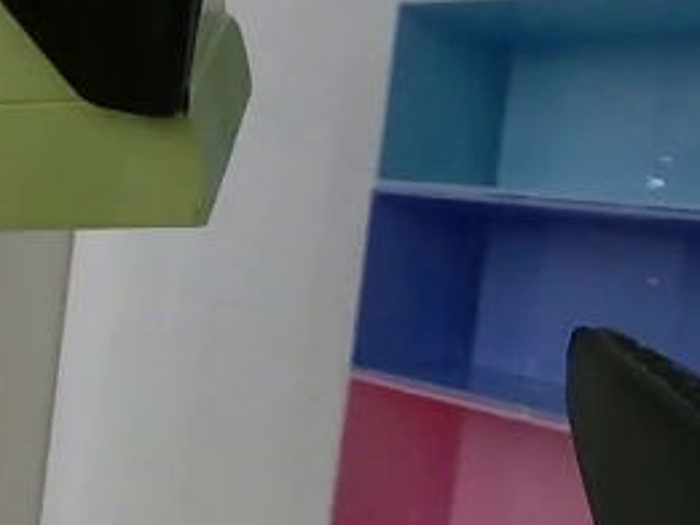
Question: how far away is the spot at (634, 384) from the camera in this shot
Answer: approx. 4.9 inches

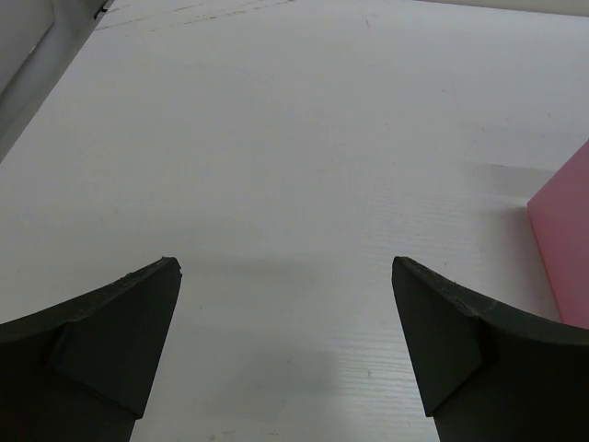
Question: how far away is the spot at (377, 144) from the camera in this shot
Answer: approx. 12.0 inches

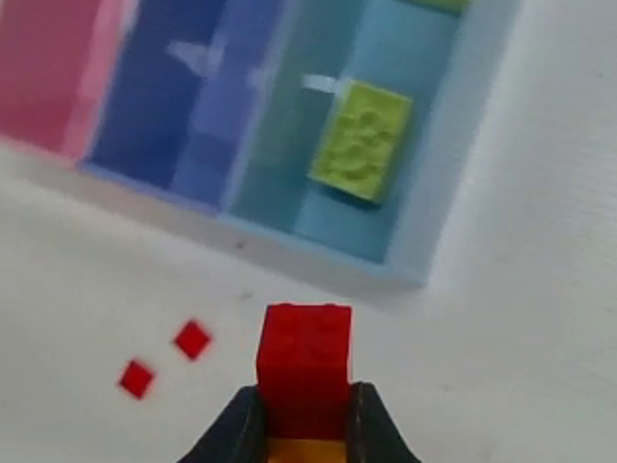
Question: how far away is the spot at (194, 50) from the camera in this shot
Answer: approx. 15.6 inches

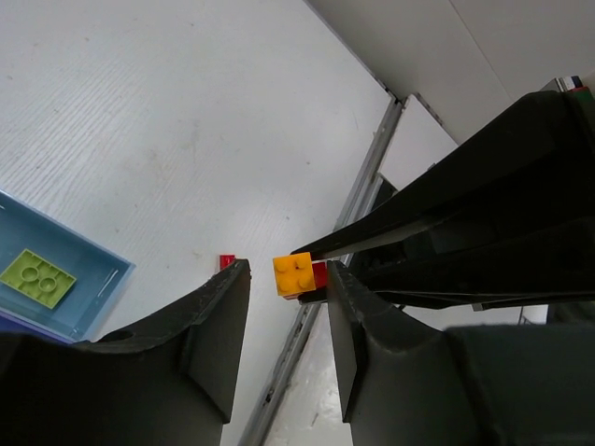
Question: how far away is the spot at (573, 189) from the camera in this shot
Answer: approx. 4.3 inches

